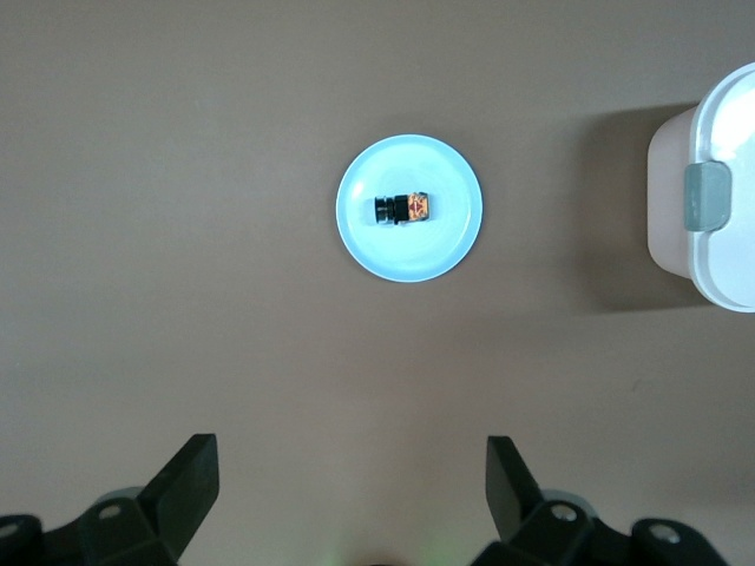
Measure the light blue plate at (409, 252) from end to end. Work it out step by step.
Real span: about 18.5 cm
Edges: (357, 260), (460, 157)
Span in pixels = sqrt((460 - 357)^2 + (260 - 157)^2) = 146 px
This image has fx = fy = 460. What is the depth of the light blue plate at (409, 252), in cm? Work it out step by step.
Depth = focal length * real span / span in pixels = 460 * 18.5 / 146 = 58.3 cm
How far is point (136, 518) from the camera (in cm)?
10.2
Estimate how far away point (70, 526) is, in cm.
10.7
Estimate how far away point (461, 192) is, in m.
0.583
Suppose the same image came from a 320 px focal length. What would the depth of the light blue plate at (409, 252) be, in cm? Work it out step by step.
Depth = focal length * real span / span in pixels = 320 * 18.5 / 146 = 40.5 cm
